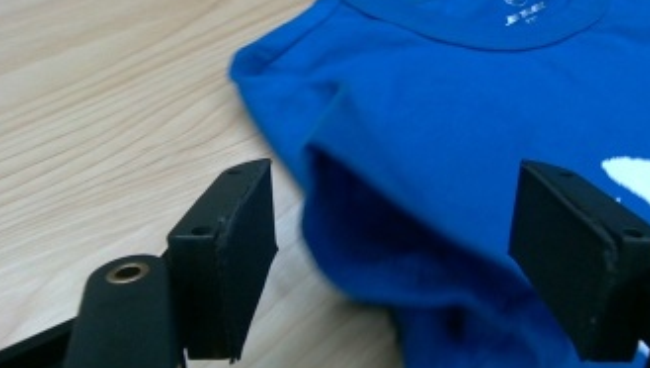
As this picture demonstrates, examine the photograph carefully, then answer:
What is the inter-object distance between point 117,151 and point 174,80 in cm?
3.8

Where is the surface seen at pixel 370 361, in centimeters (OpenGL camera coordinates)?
(1.3, -5.0, -12.0)

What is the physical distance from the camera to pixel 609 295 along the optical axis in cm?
6.9

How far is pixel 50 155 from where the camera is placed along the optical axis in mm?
161

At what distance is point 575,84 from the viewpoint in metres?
0.17

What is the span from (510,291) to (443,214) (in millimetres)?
33

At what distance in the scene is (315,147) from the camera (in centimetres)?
14.5

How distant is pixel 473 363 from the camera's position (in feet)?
0.33

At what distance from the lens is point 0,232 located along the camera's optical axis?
145 millimetres

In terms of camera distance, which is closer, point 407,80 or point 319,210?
point 319,210

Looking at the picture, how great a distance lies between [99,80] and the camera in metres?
0.18

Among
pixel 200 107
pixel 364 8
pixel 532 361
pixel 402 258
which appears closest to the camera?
pixel 532 361

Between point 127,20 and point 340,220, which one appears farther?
point 127,20

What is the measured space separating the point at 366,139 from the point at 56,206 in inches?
4.23

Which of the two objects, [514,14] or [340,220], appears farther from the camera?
[514,14]

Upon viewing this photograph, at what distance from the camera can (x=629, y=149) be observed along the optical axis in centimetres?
15.6

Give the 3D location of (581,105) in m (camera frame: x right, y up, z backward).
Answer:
(0.106, 0.032, -0.168)

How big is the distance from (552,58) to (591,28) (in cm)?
3.3

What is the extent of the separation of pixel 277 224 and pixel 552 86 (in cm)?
12.8

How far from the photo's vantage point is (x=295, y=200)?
0.14 m

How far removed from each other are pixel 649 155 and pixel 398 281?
11.5cm

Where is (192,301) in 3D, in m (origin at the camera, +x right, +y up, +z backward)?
(-0.022, -0.020, -0.075)

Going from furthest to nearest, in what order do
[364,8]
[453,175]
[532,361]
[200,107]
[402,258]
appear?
[364,8] > [200,107] > [453,175] > [402,258] > [532,361]
